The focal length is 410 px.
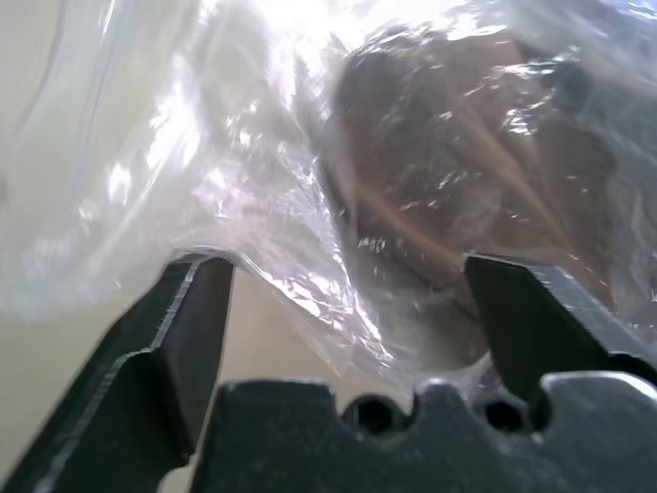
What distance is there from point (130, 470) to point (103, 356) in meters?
0.018

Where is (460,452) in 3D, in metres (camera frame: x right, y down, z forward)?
(0.015, 0.023, 0.045)

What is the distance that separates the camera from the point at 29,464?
0.160ft

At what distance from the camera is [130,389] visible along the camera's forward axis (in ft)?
0.199

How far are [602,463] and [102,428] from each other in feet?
0.205

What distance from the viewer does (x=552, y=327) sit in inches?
2.77

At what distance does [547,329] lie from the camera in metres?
0.072

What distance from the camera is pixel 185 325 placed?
0.228ft

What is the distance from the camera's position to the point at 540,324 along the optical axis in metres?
0.073

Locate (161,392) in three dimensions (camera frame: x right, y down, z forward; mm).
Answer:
(-26, 23, 64)

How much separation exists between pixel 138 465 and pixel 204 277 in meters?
0.033

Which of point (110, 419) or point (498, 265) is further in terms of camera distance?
point (498, 265)

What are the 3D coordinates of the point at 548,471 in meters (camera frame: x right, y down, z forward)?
(0.024, 0.024, 0.043)

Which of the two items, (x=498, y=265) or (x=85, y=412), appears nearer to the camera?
(x=85, y=412)

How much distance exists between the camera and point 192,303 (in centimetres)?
7.3

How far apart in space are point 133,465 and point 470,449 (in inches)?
1.97

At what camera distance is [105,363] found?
6.0 centimetres

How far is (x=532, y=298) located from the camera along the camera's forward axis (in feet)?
0.246

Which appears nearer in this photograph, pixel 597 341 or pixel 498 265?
pixel 597 341
